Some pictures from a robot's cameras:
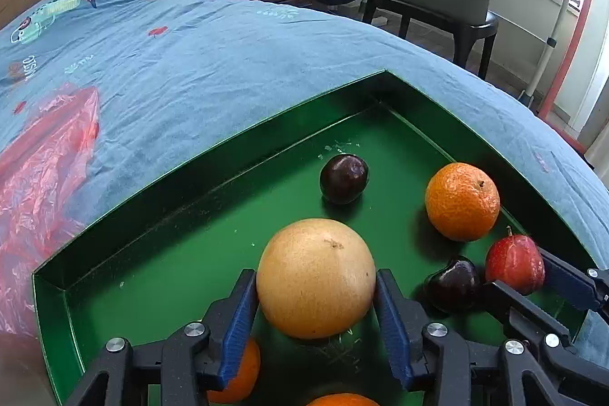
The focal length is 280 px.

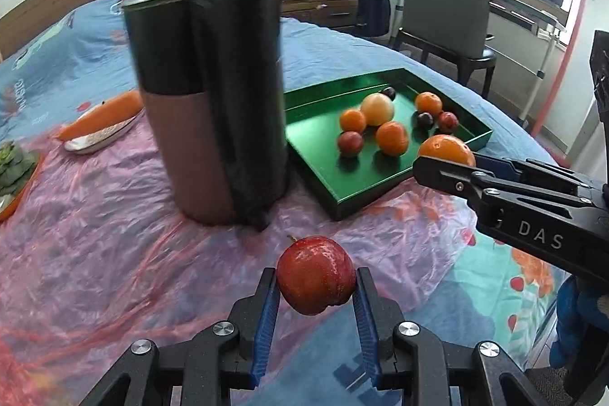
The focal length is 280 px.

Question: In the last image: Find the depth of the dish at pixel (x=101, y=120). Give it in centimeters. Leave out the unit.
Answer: 36.7

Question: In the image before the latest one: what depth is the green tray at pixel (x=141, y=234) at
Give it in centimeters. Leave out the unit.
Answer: 15.4

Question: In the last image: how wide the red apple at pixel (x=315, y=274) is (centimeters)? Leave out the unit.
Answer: 3.2

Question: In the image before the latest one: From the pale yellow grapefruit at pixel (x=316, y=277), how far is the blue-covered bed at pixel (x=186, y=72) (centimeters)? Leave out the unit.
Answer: 27.7

